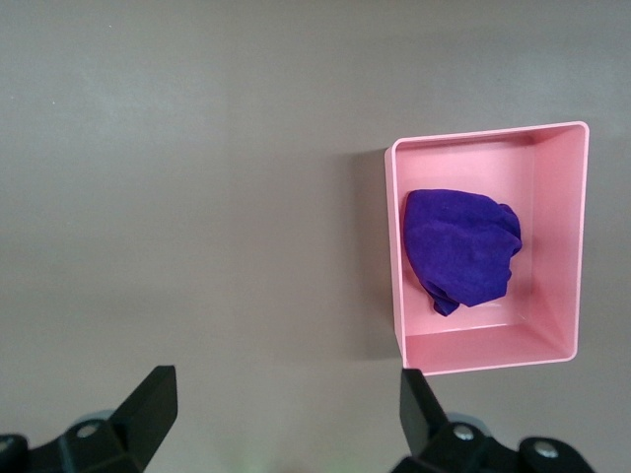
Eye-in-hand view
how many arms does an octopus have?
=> an octopus has eight arms.
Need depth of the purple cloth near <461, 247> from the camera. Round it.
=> 0.56 m
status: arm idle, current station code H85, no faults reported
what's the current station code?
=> H85
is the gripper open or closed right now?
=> it's open, with its two fingers spread well apart.
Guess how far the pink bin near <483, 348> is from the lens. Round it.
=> 0.57 m
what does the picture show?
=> a pink plastic bin with a crumpled purple cloth inside sits on a plain grey surface, with two black gripper fingers at the bottom edge.
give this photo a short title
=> purple cloth in a pink bin
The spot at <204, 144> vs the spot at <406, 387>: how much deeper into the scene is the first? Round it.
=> 0.41 m
